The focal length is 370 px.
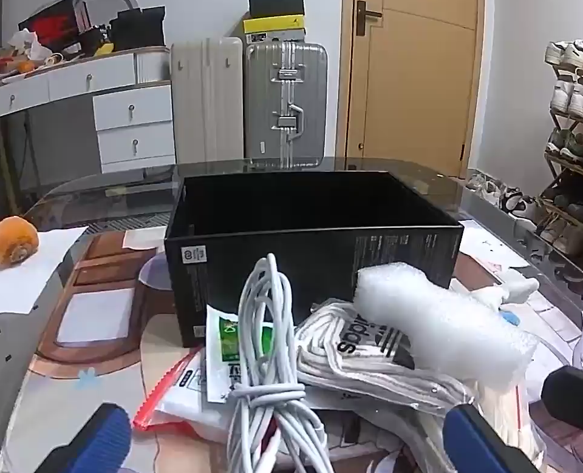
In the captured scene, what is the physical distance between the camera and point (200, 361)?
0.579ft

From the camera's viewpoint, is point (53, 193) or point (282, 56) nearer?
point (53, 193)

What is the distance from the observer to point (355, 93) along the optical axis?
2020 millimetres

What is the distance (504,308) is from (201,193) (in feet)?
0.87

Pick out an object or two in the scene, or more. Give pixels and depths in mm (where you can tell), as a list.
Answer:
- black box (314,241): 202 mm
- white coiled cable (276,411)

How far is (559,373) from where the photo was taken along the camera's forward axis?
0.09m

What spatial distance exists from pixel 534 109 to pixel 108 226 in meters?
2.14

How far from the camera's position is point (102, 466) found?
7.6cm

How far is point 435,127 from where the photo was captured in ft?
7.18

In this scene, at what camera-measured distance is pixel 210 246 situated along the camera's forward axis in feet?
0.63

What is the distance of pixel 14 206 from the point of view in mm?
1574

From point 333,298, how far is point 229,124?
56.93 inches

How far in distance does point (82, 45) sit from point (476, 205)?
6.059 feet

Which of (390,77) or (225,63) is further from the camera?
(390,77)

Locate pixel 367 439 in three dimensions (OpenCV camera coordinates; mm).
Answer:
(38, 98, 160)

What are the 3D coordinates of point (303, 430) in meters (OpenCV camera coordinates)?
(0.005, 0.074, 0.130)

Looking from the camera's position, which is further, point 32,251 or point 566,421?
point 32,251

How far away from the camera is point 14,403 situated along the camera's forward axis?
16.2 cm
